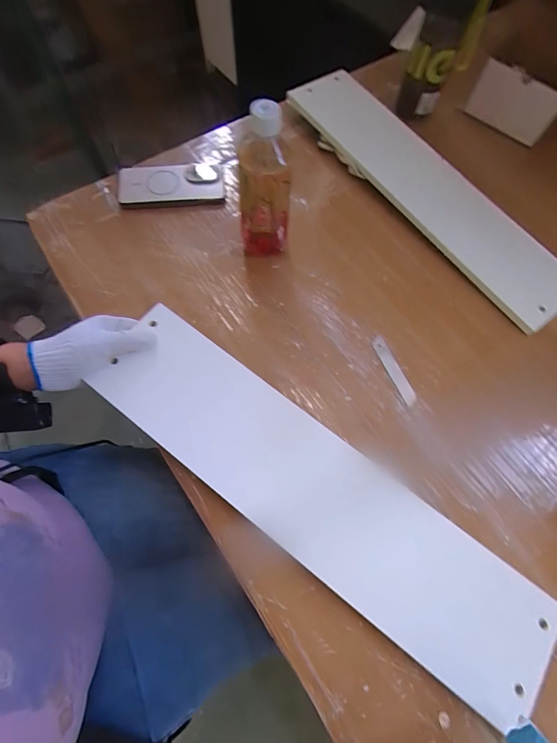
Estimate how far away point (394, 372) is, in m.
0.43
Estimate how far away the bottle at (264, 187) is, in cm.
40.7
